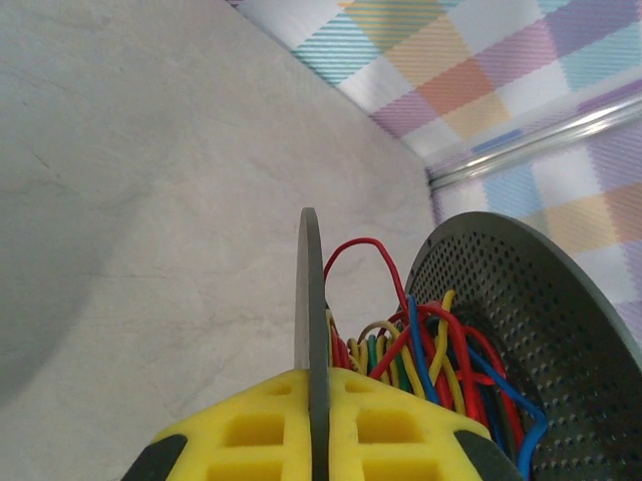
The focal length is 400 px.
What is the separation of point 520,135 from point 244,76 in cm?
52.4

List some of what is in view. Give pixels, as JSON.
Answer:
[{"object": "cables", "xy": [421, 346]}]

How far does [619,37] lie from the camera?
512 mm

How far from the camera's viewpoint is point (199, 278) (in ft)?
1.00

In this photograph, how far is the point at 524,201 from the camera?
70.2 cm

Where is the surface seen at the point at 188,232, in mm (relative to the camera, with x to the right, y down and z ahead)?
(-99, -7, 307)

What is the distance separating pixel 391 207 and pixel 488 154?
276mm

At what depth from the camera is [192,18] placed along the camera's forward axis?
37.4 centimetres

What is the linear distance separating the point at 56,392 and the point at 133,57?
24.9 centimetres

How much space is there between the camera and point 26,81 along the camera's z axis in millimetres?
245

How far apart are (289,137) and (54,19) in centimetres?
23.3

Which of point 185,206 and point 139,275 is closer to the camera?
point 139,275

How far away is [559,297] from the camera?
0.336ft

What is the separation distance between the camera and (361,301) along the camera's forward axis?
466mm

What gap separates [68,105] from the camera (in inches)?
10.28

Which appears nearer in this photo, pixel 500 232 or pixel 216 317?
pixel 500 232

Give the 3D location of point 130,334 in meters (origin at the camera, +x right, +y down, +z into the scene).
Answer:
(-0.119, 0.060, 0.253)

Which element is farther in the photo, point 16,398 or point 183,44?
point 183,44
